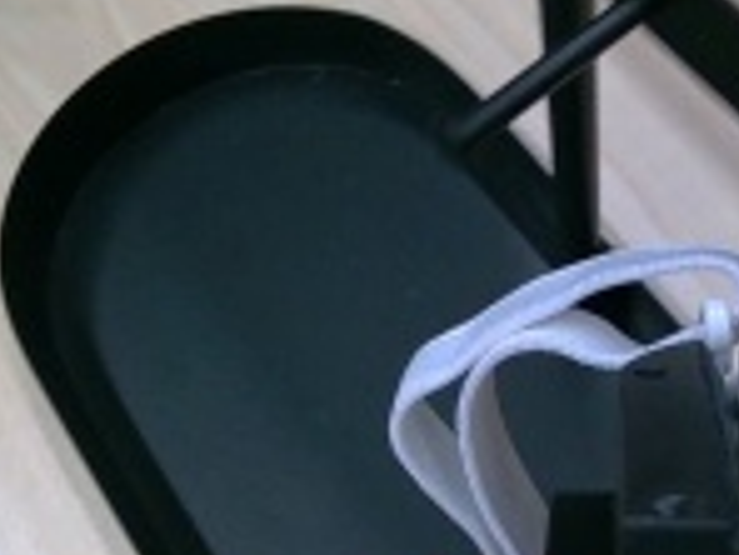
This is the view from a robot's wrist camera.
Estimate depth: the spot at [192, 127]. Measure in m. -> 0.395
what depth is the spot at [122, 67] at
Measure in m. -> 0.380
Which of the spot at [701, 537] and the spot at [641, 232] is at the front, depth-wise? -> spot at [701, 537]
From where the camera stands, is the spot at [586, 167] or the spot at [262, 372] closer? -> spot at [586, 167]
What is the distance between the camera and the spot at [686, 372]? Measure in m. -> 0.099
How far is the spot at [701, 537] to the spot at [686, 372]? Measure in m. -> 0.030
